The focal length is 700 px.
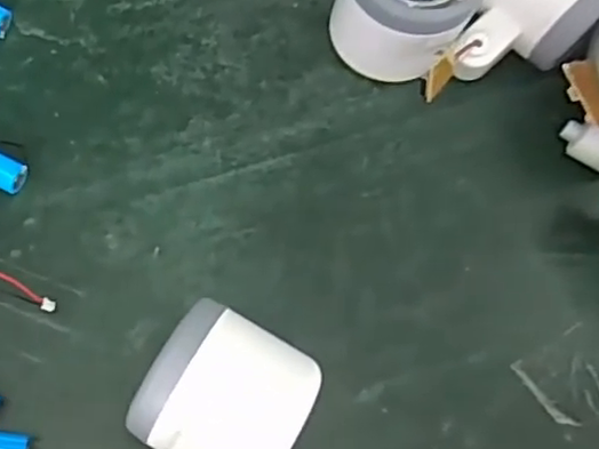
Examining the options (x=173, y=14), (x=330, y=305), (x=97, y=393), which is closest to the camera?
(x=97, y=393)

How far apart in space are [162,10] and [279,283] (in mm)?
154

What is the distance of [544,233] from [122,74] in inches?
8.27

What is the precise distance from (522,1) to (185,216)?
178 millimetres

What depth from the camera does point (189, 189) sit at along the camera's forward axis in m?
0.324

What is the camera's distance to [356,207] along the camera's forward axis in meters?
0.335

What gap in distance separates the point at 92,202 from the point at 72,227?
0.049 feet

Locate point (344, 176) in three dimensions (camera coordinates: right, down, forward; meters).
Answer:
(0.019, -0.022, 0.340)

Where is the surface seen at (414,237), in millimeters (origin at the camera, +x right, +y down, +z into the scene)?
(49, 6, 335)

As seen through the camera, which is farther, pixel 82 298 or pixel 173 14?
pixel 173 14

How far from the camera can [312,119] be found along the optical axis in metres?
0.348

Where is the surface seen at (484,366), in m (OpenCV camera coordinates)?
(0.075, 0.060, 0.321)

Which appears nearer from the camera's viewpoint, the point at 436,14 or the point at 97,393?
the point at 97,393

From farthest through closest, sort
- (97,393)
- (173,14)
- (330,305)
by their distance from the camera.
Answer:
(173,14), (330,305), (97,393)

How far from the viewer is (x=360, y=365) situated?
1.012 ft

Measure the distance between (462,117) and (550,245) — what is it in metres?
0.072

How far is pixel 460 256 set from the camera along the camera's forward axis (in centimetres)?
33.6

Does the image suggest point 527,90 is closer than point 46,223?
No

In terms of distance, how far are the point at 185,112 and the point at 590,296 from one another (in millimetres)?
199

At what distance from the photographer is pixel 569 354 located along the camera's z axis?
1.078 ft

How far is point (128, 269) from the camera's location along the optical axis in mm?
306

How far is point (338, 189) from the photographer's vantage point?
33.7 cm

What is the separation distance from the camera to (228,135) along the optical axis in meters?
0.338
